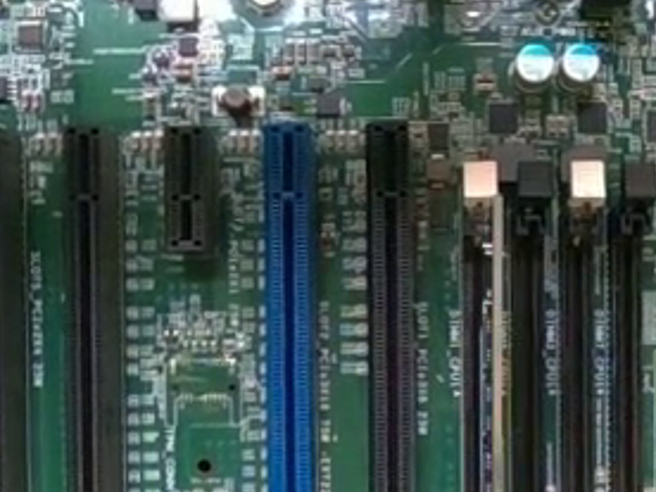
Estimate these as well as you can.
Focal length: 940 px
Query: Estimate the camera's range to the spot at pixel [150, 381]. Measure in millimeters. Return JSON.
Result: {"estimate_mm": 201}
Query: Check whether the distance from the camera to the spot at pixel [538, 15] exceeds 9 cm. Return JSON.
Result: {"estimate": true}
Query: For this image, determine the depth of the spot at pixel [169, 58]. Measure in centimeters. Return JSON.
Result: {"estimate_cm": 20.9}
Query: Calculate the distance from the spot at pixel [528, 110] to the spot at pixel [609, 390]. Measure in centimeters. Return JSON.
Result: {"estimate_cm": 6.2}
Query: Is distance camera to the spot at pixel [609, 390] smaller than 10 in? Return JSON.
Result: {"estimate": true}
